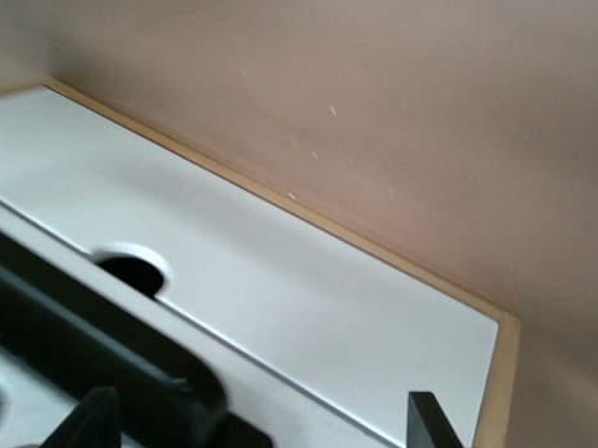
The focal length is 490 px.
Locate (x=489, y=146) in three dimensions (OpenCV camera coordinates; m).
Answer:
(0.089, -0.036, 0.228)

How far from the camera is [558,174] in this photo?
8.66 inches

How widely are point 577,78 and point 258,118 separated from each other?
0.519 feet

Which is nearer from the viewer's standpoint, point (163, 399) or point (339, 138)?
point (163, 399)

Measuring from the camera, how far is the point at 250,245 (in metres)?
0.257

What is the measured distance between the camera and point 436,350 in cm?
22.9

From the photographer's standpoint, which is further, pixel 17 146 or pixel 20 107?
pixel 20 107

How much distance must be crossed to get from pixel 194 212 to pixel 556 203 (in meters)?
0.180

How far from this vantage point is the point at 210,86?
283 mm

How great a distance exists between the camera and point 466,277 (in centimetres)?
26.3

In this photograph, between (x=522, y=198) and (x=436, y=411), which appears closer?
(x=436, y=411)

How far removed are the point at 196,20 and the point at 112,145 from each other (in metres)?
0.089

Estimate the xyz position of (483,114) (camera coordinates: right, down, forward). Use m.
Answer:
(0.084, -0.050, 0.223)

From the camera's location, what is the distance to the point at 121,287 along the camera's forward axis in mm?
215

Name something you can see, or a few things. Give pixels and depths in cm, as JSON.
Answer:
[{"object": "handle", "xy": [56, 310], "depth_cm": 16.7}]

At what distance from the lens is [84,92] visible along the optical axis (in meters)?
0.329

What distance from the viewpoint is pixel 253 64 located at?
0.264 metres

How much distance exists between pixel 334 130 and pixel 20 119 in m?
0.190
